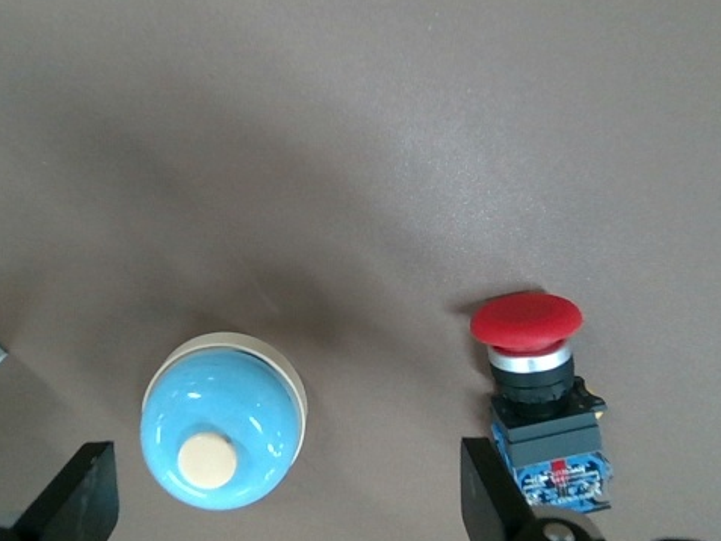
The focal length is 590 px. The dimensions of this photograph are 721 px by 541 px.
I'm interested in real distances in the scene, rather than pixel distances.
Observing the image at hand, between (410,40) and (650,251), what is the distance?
0.123 m

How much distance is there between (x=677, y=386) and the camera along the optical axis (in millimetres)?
242

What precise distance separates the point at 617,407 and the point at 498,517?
145mm

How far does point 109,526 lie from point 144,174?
12.5 centimetres

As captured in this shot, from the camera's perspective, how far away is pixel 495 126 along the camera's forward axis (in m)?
0.219

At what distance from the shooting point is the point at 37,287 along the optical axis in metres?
0.223

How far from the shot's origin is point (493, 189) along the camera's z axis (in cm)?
22.4

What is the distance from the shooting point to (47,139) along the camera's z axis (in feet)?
0.696

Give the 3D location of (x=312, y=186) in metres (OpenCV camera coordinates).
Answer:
(-0.019, -0.032, 0.220)

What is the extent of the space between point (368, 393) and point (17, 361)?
0.465 feet

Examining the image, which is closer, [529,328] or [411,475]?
[529,328]

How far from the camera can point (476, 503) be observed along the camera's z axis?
0.138 meters

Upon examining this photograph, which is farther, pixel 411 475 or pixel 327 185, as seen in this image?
pixel 411 475

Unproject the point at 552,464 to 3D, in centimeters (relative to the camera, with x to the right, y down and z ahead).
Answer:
(6.8, 6.9, 21.6)

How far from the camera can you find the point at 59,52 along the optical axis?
0.675ft

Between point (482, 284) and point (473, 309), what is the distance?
1.0 cm

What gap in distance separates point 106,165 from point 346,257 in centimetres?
9.8

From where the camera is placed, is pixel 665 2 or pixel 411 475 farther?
pixel 411 475

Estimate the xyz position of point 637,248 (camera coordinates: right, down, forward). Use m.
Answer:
(0.106, -0.009, 0.230)

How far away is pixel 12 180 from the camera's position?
21.4cm

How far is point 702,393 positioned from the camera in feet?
0.798
